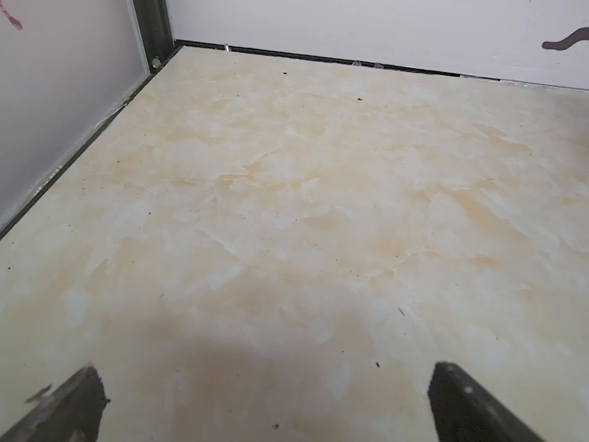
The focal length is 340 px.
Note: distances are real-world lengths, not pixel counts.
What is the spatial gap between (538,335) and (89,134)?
0.410 metres

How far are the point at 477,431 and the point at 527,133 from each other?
12.38 inches

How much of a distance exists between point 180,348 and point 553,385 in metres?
0.187

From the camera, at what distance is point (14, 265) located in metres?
0.203

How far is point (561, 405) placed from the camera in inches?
7.13

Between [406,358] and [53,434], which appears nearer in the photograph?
[53,434]

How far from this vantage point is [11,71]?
25.7 centimetres

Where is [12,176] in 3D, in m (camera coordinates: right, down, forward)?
(-0.248, -0.036, 0.276)

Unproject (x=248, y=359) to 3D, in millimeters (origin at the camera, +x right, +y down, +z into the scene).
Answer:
(-25, 66, 181)

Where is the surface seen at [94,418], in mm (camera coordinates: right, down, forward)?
(-54, 49, 92)

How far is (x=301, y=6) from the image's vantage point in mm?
397

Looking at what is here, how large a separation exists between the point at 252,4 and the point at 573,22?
35.1cm

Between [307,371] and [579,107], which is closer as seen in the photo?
[307,371]

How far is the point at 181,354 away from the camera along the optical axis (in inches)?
7.09

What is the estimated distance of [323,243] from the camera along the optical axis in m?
0.231

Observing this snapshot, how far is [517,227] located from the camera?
0.821ft

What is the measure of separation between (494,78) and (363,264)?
1.073ft

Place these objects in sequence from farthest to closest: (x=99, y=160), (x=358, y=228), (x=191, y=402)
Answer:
1. (x=99, y=160)
2. (x=358, y=228)
3. (x=191, y=402)

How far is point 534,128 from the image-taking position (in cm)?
32.7

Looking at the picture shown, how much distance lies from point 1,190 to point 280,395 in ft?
0.922

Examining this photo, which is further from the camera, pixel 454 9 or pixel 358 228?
pixel 454 9

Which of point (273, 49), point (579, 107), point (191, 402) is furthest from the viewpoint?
point (273, 49)

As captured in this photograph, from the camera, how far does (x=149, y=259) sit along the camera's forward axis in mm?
213
